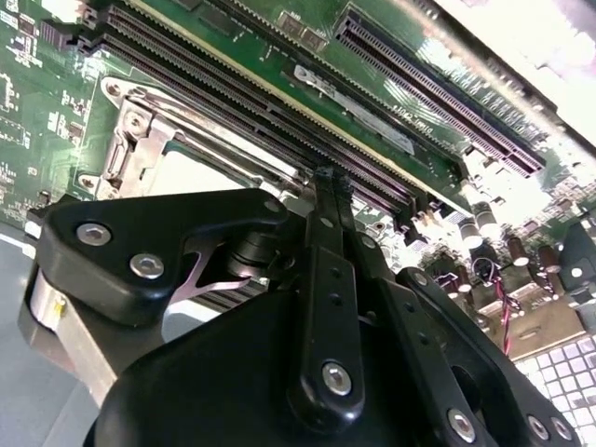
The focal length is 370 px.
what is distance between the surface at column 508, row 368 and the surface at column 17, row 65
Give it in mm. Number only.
191

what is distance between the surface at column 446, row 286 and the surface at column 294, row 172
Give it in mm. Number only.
97

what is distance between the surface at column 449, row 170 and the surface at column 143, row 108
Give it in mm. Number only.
116

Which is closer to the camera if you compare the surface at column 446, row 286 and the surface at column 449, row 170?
surface at column 449, row 170

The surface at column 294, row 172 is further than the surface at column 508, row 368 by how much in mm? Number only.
66

